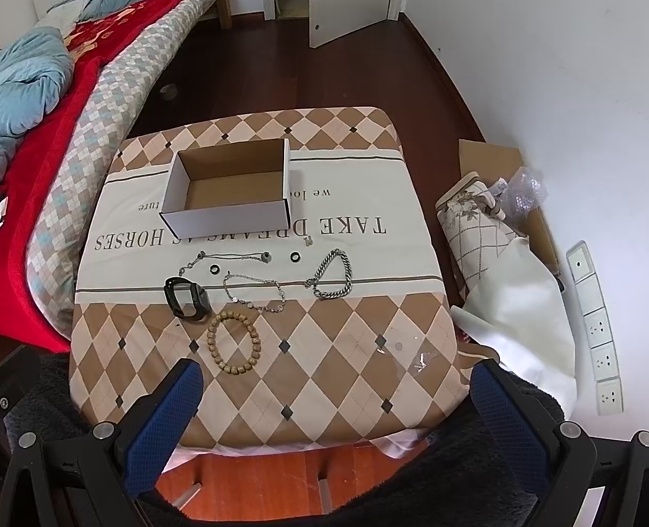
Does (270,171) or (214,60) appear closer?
(270,171)

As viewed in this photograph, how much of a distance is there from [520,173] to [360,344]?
74.1 cm

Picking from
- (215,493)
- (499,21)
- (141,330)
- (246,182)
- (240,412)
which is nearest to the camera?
(240,412)

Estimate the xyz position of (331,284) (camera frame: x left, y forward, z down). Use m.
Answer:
(-0.009, 0.428, 0.028)

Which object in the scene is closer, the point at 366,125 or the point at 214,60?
the point at 366,125

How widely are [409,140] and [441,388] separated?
3.502 ft

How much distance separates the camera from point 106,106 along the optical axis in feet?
2.023

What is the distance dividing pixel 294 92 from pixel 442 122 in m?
0.683

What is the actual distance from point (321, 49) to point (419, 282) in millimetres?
1655

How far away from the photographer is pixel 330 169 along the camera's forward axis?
517 mm

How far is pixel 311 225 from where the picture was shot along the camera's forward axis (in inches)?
18.35

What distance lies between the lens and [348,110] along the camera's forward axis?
1.924ft

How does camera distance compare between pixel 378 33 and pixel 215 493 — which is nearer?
pixel 215 493

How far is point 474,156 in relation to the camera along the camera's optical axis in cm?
83.0

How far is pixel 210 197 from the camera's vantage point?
48.9cm

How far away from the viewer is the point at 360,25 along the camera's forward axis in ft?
5.362

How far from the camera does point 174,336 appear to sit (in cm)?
38.9

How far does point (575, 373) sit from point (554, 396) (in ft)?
0.568

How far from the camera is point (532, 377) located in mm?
579

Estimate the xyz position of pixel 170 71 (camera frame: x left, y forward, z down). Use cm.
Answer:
(91.1, 146.5, -112.4)

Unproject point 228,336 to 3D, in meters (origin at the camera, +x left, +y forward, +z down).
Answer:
(0.125, 0.395, 0.094)

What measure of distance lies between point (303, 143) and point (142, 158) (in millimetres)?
325

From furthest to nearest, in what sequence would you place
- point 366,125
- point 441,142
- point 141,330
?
point 441,142 → point 366,125 → point 141,330
